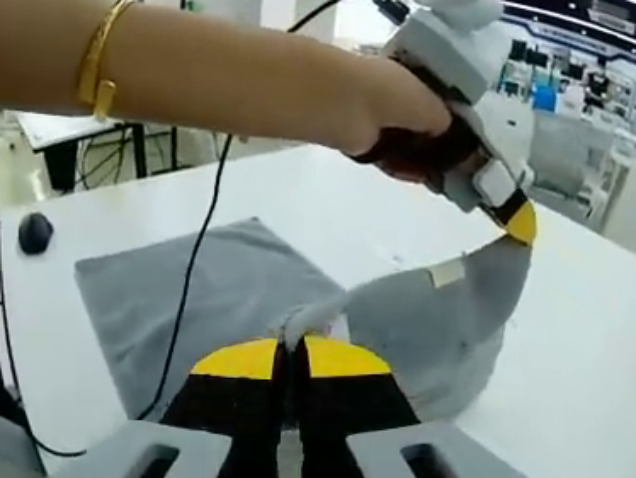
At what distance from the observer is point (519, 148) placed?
2.309m

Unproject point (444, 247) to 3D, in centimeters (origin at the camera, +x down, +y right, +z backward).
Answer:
(2.2, 24.6, -67.5)

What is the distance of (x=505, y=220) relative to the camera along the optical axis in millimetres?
247

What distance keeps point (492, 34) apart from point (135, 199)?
65.8 centimetres

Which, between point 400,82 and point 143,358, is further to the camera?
point 143,358

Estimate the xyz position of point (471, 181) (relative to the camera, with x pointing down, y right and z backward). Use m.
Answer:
(-0.035, 0.103, -0.224)

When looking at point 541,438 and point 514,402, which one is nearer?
point 541,438

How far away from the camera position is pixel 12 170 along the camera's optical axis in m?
1.996

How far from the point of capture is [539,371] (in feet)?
1.405

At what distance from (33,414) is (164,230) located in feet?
1.258

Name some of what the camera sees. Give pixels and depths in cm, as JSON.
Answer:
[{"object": "towel", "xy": [215, 300], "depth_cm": 47.3}, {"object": "white table", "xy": [357, 198], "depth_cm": 79.7}]

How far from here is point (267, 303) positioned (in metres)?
0.486

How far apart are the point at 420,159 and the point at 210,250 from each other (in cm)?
40.7

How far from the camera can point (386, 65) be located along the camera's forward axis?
174mm

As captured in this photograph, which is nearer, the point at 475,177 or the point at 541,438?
the point at 475,177

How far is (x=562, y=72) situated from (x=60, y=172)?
6549 millimetres

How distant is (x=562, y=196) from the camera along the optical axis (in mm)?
2037

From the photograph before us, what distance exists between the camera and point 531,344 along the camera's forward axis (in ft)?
1.555
